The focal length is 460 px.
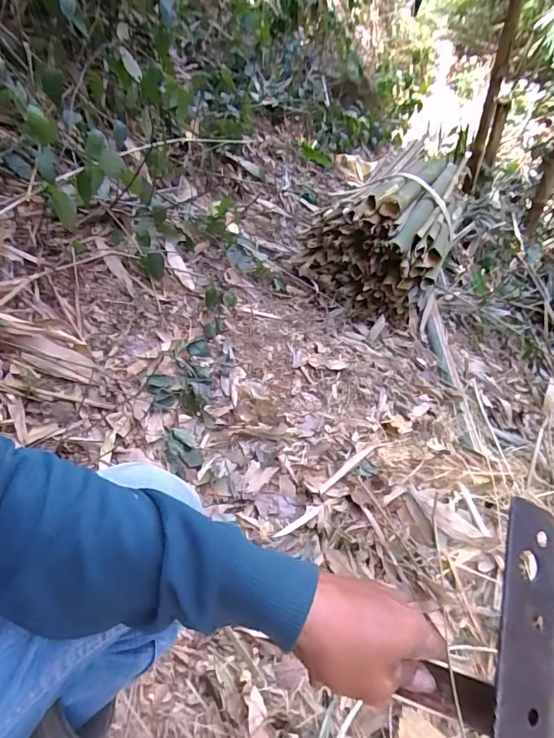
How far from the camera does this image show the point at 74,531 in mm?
277

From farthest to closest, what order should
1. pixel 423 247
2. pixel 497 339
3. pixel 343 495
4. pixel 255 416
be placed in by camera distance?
pixel 497 339 → pixel 423 247 → pixel 255 416 → pixel 343 495

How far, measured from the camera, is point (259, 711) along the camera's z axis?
57.8 cm

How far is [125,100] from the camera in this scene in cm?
142.4

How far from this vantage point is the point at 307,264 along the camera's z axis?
5.208ft

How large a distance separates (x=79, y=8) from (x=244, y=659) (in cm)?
179.3

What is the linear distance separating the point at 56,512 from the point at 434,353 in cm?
135.7

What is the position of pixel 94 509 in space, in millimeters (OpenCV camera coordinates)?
(-116, 90, 291)

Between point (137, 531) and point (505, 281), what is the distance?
2339 millimetres

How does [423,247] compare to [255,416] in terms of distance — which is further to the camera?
[423,247]

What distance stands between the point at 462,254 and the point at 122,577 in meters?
2.324

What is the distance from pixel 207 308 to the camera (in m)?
1.198

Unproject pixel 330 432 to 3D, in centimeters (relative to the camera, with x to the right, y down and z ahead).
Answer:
(11.9, 14.0, 101.2)

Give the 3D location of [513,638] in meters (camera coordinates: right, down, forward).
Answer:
(0.150, 0.171, 0.290)

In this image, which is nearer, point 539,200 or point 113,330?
point 113,330

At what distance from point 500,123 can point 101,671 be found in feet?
9.194

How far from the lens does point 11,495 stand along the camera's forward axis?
10.76 inches

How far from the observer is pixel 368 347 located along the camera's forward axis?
4.443 feet

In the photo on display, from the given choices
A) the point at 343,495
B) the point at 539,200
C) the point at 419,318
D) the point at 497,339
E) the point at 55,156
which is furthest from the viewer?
the point at 539,200

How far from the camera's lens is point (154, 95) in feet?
3.403

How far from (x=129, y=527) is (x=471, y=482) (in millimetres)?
855

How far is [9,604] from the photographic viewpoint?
0.938 feet
